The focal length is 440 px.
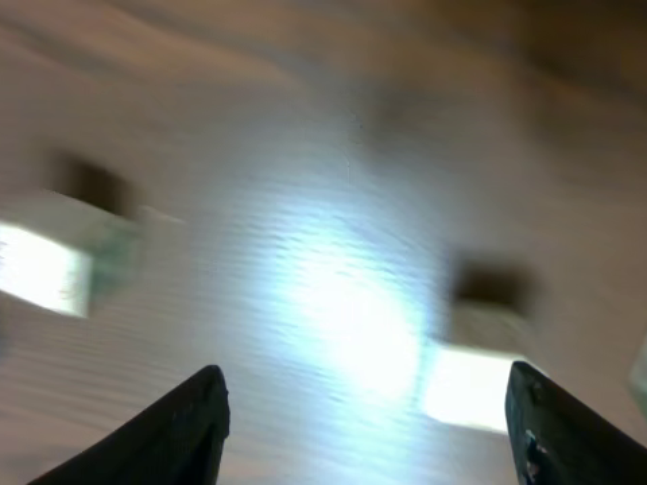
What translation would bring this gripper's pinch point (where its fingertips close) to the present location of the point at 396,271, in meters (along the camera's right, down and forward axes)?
(0.020, -0.024, 0.065)

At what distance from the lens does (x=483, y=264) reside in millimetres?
151

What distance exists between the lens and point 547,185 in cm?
13.6

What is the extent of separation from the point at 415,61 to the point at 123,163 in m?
0.111

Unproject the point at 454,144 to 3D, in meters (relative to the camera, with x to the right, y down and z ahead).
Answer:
(0.042, -0.031, 0.138)

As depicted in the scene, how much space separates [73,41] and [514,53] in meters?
0.144

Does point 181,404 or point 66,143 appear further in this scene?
point 66,143

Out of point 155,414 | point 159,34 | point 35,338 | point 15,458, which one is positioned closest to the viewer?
point 155,414

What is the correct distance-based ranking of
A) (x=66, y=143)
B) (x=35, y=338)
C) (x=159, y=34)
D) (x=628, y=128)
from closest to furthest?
1. (x=628, y=128)
2. (x=159, y=34)
3. (x=66, y=143)
4. (x=35, y=338)

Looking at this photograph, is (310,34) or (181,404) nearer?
(181,404)

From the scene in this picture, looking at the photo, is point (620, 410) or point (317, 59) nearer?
point (317, 59)

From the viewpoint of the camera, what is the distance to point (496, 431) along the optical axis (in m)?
0.177

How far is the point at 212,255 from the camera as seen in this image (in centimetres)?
17.4

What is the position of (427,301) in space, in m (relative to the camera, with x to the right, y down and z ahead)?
(0.039, 0.022, 0.161)

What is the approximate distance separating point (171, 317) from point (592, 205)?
6.56 inches

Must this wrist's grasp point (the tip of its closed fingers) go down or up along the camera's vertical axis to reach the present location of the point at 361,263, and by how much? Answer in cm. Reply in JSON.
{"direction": "up", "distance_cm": 2.7}

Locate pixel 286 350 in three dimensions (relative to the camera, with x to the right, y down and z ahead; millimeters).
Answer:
(-15, 45, 184)

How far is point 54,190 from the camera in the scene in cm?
17.8

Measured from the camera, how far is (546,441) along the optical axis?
6.8cm

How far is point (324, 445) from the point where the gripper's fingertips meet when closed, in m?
0.121

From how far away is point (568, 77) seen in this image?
123mm

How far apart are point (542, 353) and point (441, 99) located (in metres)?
0.102

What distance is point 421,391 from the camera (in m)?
0.177

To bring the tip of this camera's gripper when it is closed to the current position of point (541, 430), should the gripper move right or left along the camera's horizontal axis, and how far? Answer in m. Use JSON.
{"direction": "right", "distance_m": 0.029}

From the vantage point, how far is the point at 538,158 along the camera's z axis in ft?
0.437

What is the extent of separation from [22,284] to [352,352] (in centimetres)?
12.2

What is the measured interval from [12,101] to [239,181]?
88 mm
